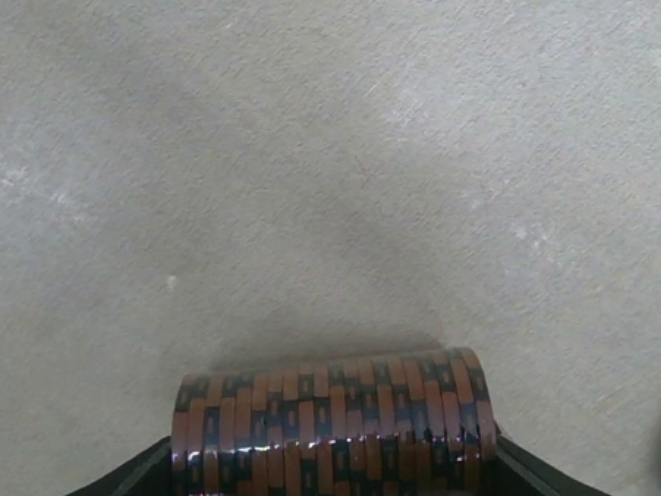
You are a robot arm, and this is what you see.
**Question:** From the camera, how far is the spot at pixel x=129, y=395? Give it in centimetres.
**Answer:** It's 16.5 centimetres away.

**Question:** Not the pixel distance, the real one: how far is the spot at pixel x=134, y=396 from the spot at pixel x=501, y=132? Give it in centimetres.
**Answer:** Roughly 11.4 centimetres.

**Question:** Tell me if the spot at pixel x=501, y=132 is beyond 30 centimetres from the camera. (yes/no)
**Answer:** No

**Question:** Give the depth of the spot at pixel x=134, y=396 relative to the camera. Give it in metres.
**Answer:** 0.165 metres or so.

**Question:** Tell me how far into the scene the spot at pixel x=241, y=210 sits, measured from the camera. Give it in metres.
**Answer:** Close to 0.155 metres.

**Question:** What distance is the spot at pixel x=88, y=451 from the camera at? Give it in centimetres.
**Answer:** Somewhere near 16.9 centimetres.

